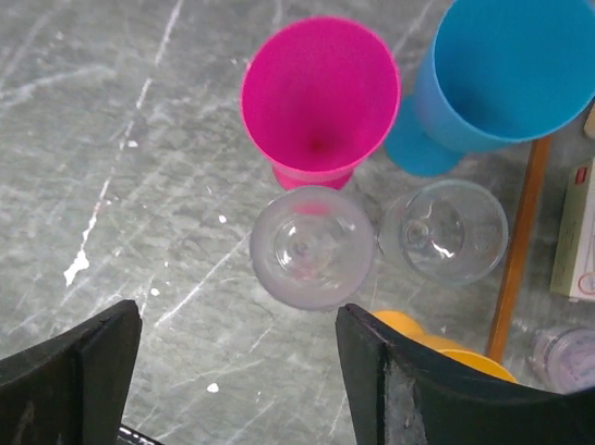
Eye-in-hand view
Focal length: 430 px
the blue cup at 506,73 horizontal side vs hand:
right
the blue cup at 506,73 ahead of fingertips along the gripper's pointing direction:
7 in
